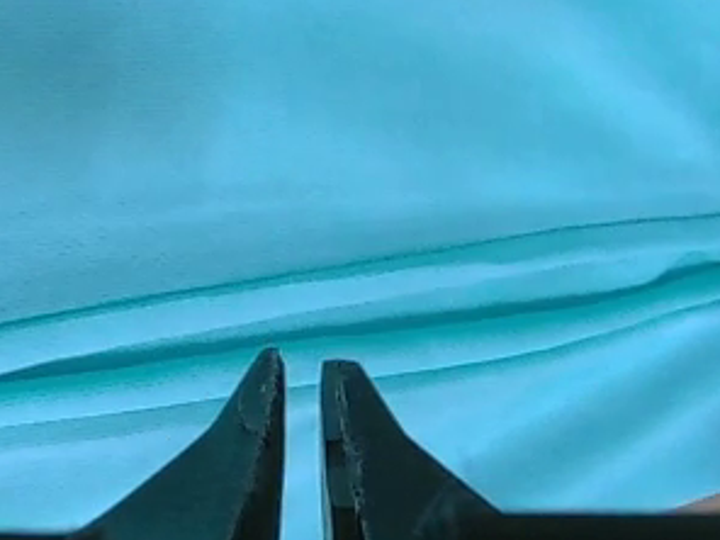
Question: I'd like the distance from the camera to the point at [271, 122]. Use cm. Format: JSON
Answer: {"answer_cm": 18.7}

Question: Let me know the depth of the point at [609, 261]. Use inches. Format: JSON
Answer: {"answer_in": 10.2}

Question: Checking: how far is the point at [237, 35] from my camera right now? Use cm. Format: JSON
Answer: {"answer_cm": 17.4}

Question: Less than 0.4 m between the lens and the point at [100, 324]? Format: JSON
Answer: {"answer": true}

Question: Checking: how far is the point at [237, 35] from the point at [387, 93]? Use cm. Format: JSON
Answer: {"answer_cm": 3.8}

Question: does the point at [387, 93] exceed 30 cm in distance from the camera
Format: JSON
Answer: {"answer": false}

